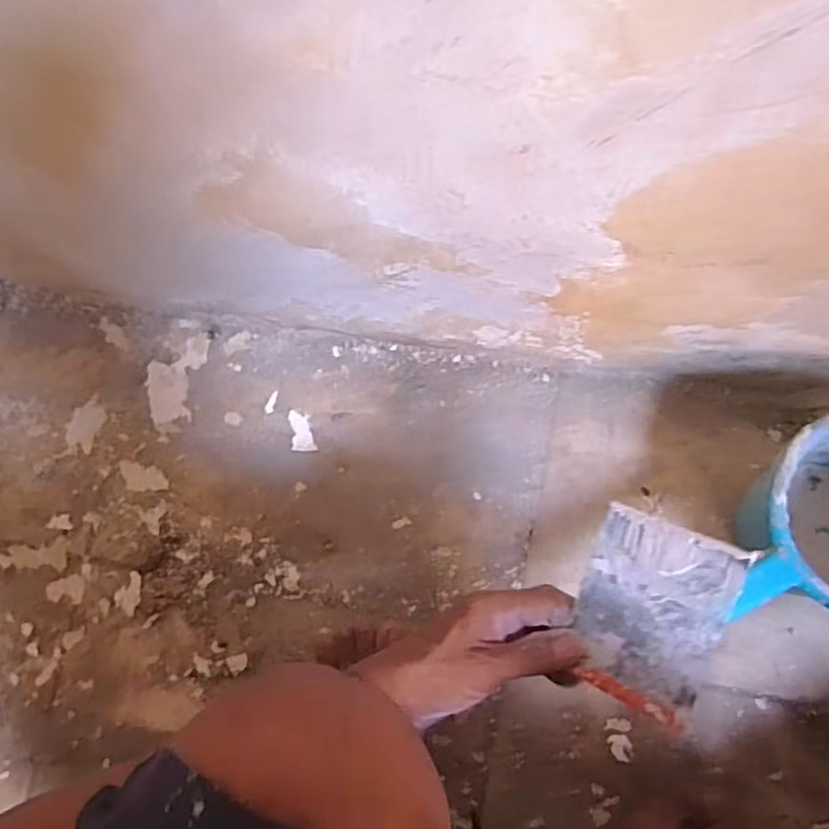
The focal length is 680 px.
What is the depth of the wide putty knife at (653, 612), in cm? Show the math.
Edge pixels: (694, 532), (623, 705)
Physical span across the line of sight ≈ 10.2 cm
Span in pixels = √((694 - 623)² + (705 - 532)²) = 187 px
Depth = focal length · physical span / span in pixels = 680 · 10.2 / 187 = 37.1 cm
